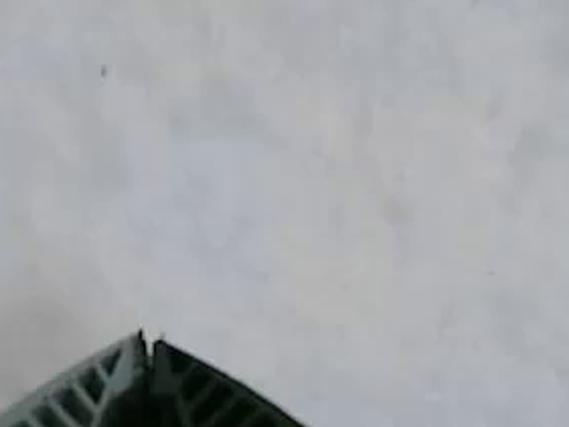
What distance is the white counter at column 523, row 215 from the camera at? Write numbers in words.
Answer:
fifteen centimetres
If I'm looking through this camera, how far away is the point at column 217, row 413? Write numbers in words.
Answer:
eleven centimetres
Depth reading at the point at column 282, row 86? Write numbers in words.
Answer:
fifteen centimetres
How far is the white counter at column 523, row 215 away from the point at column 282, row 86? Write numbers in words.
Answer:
four centimetres
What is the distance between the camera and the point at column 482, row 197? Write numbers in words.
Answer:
fifteen centimetres
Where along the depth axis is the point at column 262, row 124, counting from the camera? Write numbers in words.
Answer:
fifteen centimetres
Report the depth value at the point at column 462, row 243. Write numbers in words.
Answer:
fifteen centimetres
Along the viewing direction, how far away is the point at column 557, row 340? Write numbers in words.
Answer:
fourteen centimetres
